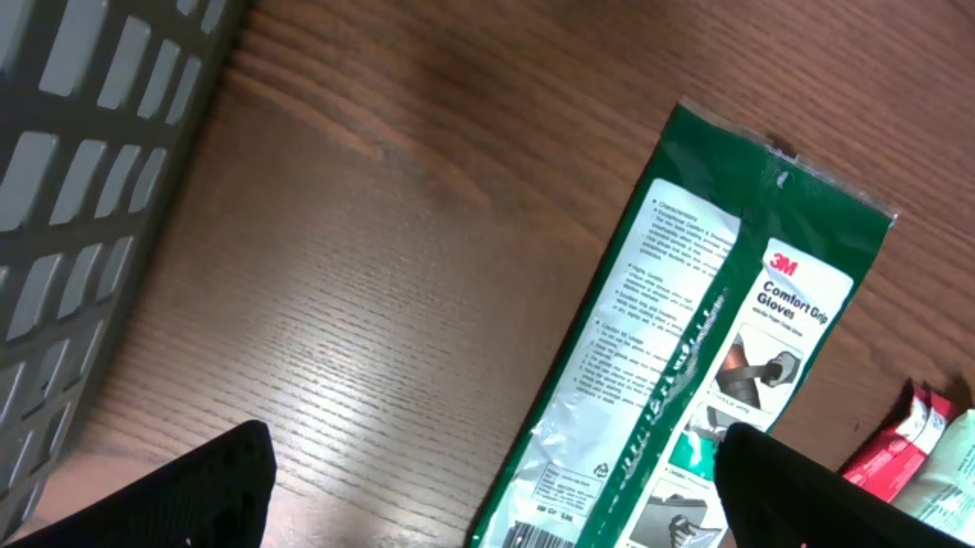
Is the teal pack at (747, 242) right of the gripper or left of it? right
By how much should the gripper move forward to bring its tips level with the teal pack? about 16.6 cm
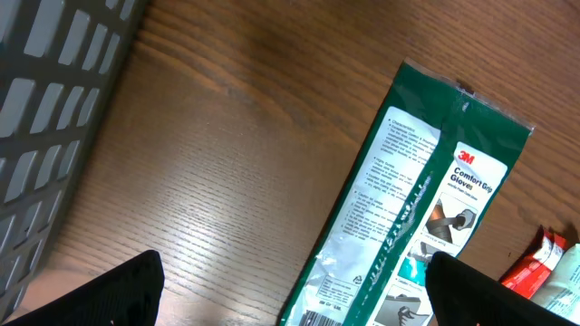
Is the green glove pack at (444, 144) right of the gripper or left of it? right
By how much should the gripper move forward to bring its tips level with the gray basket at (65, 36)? about 7.6 cm
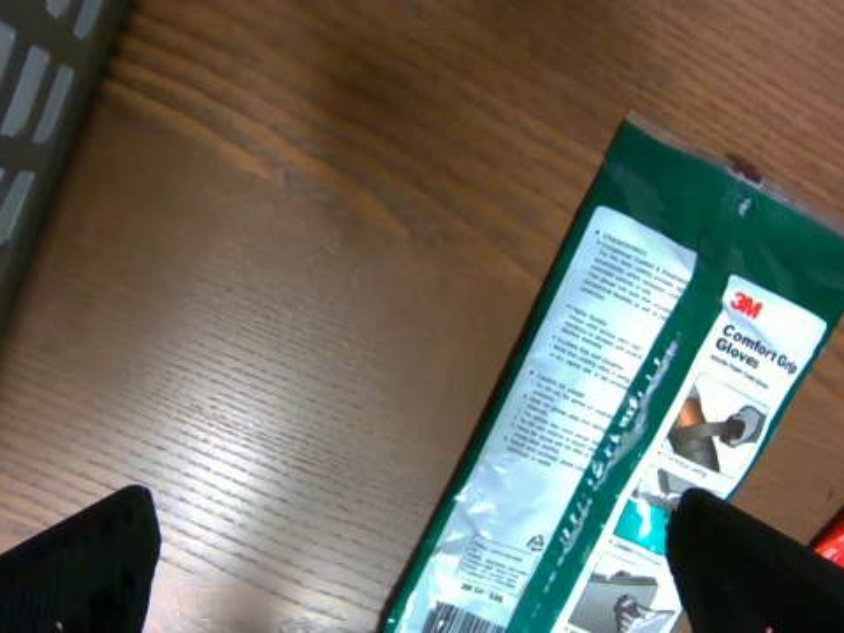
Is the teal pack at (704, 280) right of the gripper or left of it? right
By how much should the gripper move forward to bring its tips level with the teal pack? about 16.6 cm
